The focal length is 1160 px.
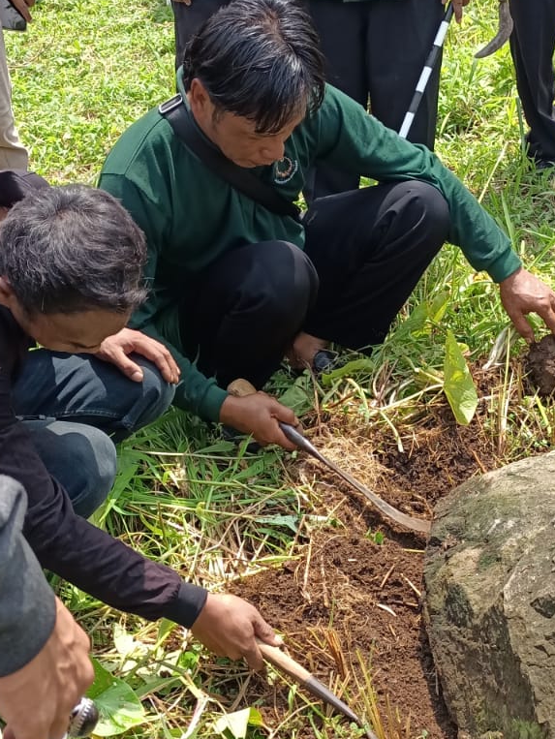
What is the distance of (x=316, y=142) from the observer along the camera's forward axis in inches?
119

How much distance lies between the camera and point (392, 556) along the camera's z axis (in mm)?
2603

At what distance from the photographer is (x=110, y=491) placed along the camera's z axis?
8.87 feet

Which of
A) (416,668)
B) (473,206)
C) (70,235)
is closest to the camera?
(70,235)

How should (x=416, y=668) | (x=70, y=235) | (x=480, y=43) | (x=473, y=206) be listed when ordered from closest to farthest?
(x=70, y=235), (x=416, y=668), (x=473, y=206), (x=480, y=43)

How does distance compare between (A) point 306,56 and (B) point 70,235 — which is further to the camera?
(A) point 306,56

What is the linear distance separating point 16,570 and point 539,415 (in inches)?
83.8

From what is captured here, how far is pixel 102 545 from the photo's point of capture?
2022 mm

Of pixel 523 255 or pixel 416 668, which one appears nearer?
pixel 416 668

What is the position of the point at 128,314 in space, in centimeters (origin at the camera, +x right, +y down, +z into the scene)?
(-26, -10, 205)

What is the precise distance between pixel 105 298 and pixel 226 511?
3.00ft

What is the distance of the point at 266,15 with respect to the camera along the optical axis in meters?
2.65

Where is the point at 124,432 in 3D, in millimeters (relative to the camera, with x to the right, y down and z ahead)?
(-363, 150, 2748)

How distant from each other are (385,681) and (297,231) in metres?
1.31

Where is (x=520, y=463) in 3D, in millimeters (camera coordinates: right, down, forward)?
(523, 204, 2504)

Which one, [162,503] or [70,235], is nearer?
[70,235]

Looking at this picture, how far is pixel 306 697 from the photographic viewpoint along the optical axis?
223cm

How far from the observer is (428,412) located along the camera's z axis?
3.01 m

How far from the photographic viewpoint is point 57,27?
7.24 meters

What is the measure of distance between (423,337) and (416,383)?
0.61 ft

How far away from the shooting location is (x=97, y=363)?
2710 millimetres

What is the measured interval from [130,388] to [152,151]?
22.3 inches

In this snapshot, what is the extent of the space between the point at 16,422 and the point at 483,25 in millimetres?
4565
